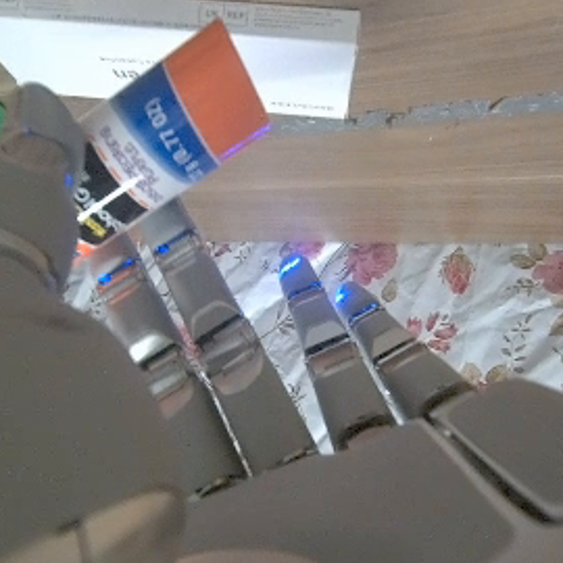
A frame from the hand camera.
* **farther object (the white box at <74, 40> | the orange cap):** the white box
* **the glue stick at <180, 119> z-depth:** 10.8 cm
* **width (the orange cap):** 1.6 cm
